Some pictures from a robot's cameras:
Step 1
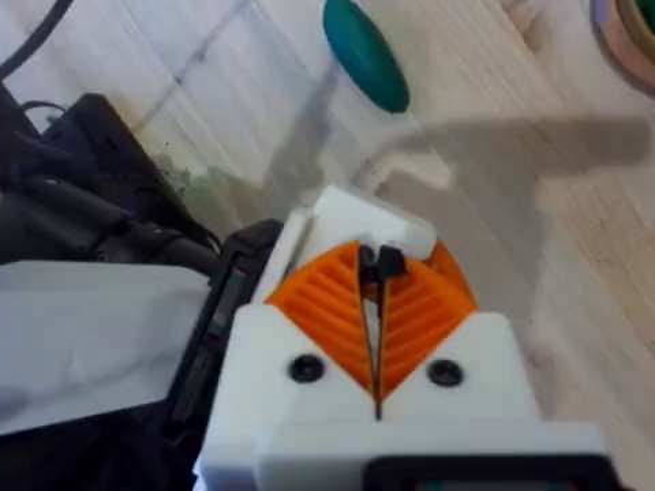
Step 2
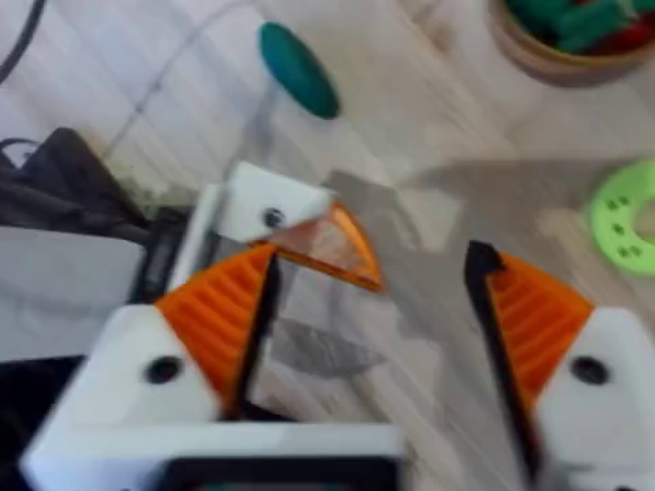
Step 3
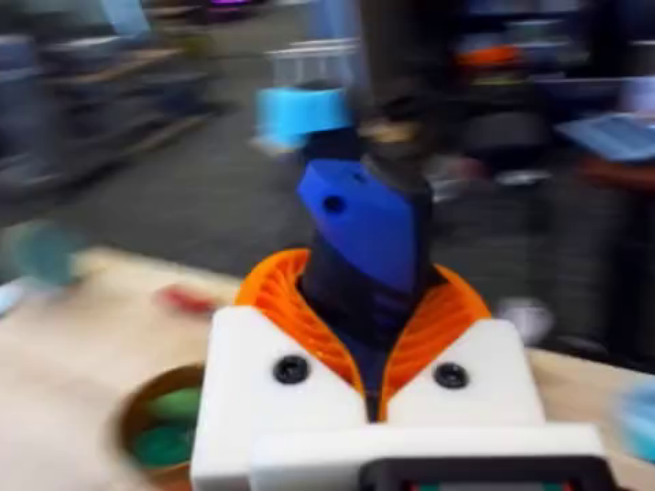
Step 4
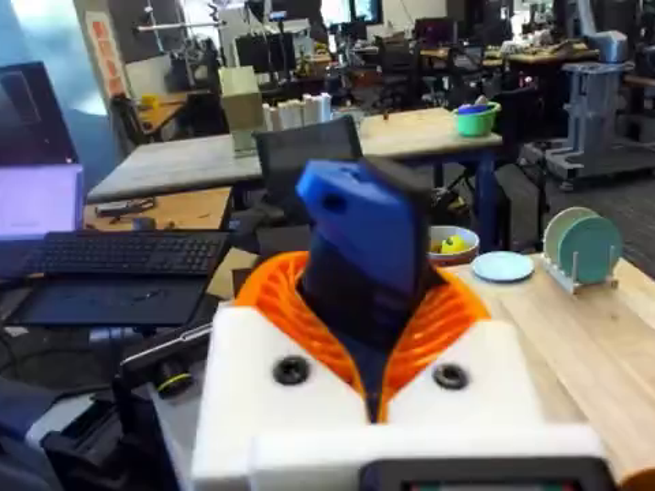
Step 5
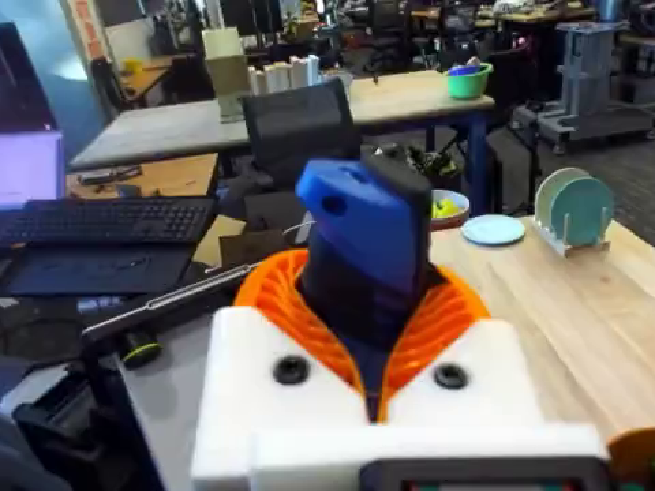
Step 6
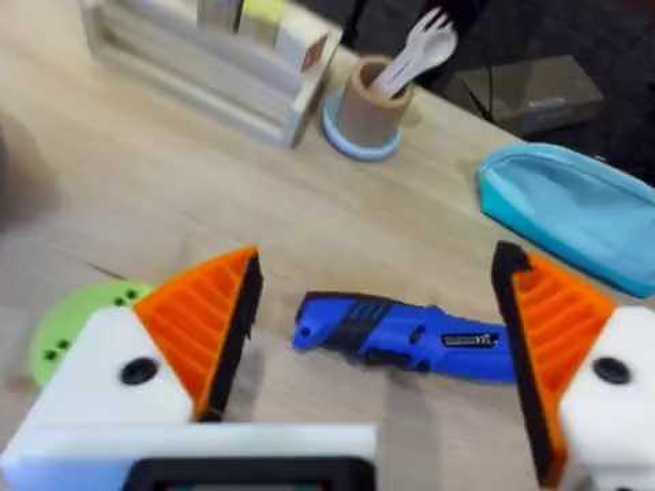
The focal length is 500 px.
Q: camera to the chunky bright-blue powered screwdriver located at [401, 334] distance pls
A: 36.5 cm
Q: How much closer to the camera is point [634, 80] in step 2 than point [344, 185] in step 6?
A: 9.5 cm
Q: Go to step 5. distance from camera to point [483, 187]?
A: 230.0 cm
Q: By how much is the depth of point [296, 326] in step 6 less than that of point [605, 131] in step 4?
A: 331.5 cm
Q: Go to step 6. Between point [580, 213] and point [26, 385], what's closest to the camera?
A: point [26, 385]
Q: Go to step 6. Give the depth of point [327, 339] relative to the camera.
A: 36.1 cm
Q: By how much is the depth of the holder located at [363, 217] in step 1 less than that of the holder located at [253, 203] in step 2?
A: 5.0 cm
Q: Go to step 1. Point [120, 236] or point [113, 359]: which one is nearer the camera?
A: point [113, 359]
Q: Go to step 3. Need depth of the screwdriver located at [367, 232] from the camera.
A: 15.5 cm
